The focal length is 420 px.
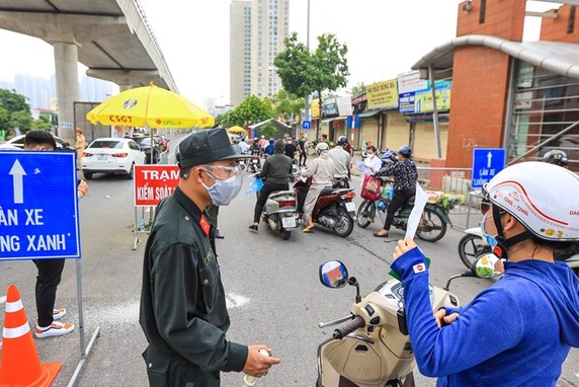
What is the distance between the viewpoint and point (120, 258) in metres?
6.44

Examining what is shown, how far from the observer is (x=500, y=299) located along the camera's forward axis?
1.24 metres

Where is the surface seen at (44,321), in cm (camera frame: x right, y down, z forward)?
(-226, 118, 381)

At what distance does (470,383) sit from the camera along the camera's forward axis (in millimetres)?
1348

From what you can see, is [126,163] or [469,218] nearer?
[469,218]

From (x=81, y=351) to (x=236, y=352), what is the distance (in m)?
2.42

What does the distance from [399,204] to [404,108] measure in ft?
58.0

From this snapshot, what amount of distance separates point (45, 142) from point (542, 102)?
1159 centimetres

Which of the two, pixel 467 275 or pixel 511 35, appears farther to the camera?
pixel 511 35

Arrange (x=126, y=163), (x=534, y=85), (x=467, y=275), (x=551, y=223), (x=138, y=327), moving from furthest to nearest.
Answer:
(x=126, y=163), (x=534, y=85), (x=138, y=327), (x=467, y=275), (x=551, y=223)

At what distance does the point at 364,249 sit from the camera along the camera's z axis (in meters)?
7.20

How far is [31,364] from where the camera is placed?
10.2 ft

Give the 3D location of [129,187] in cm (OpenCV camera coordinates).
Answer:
(-532, -18, 1386)

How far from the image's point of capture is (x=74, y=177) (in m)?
3.32

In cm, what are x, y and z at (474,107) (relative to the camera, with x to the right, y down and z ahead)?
(557, -257, 1264)

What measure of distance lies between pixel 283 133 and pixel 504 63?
103ft

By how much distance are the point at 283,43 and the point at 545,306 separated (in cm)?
2909

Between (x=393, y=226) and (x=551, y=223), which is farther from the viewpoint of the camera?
(x=393, y=226)

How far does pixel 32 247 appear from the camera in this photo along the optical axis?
3.24 meters

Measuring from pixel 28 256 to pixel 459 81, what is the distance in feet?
42.6

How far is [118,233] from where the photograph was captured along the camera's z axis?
26.3 ft

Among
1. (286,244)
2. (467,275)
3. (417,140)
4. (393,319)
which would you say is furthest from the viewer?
(417,140)

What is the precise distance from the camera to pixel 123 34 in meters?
25.4
